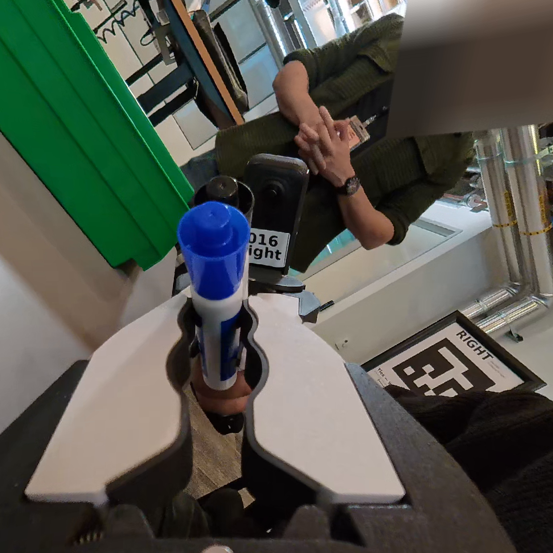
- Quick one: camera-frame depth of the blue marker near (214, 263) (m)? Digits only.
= 0.088
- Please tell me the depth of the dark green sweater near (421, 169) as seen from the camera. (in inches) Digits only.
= 41.6
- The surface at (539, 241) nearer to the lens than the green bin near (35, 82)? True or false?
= False.
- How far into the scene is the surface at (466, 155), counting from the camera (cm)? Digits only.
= 108.6
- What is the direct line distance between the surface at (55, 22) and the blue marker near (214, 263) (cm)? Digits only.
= 31.0
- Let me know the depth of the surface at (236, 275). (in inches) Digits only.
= 3.8
